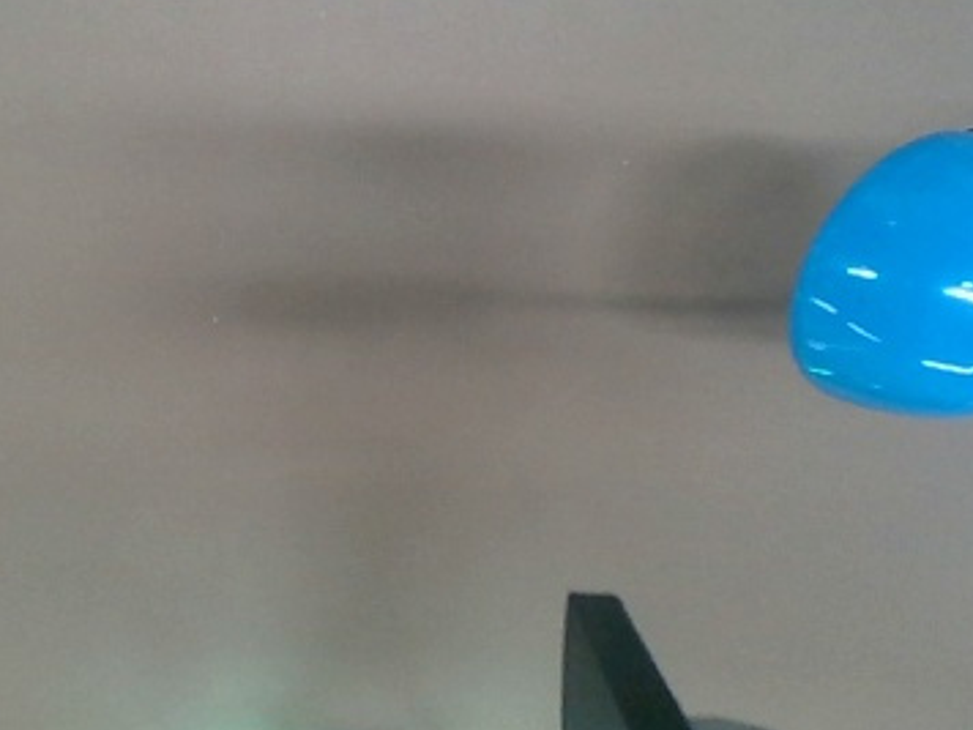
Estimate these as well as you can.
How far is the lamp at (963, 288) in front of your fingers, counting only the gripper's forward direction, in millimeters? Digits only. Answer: 204
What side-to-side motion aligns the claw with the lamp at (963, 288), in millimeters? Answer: 232 right
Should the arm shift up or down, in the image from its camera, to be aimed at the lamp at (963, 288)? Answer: up
